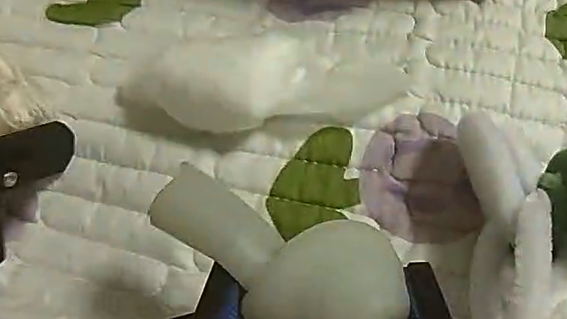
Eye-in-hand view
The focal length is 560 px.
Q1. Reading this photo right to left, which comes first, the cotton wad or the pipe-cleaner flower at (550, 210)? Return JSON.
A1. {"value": "the pipe-cleaner flower"}

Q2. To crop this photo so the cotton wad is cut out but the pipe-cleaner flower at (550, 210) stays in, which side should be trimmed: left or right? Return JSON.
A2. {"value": "left"}

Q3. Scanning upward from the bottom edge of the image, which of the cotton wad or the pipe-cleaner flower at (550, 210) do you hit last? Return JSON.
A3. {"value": "the cotton wad"}

